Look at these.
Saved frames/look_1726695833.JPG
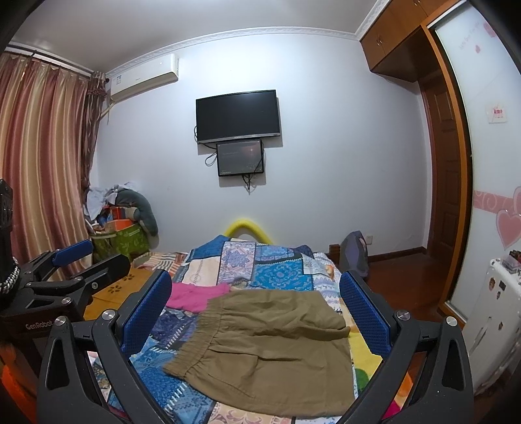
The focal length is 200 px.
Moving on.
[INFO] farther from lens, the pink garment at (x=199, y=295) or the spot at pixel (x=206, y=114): The spot at pixel (x=206, y=114)
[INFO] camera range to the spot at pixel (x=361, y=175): 5 feet
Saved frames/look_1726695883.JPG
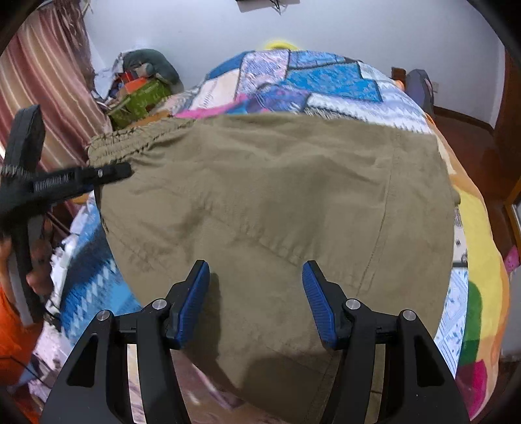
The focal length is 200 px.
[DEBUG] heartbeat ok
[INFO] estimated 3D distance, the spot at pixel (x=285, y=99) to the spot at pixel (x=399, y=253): 1 foot
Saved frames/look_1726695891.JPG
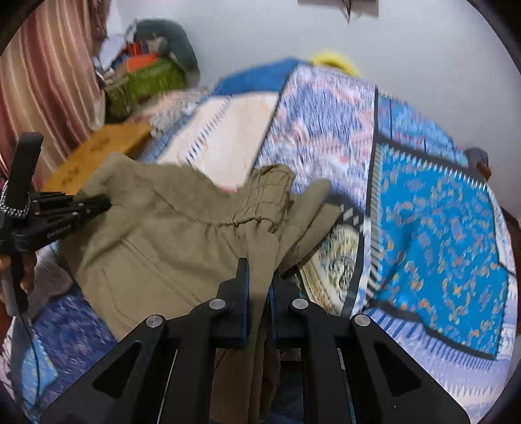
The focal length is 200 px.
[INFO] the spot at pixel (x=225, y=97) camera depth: 1 foot
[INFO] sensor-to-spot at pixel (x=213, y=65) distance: 3 feet
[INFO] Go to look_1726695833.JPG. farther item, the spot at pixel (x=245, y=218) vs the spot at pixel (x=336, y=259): The spot at pixel (x=245, y=218)
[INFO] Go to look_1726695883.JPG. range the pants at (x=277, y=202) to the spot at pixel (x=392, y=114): 1 foot
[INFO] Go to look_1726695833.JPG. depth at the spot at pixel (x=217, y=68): 5 feet
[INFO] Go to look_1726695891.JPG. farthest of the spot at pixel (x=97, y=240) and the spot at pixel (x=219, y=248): The spot at pixel (x=97, y=240)
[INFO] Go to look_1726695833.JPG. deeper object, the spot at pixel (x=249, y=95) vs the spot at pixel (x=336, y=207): The spot at pixel (x=336, y=207)
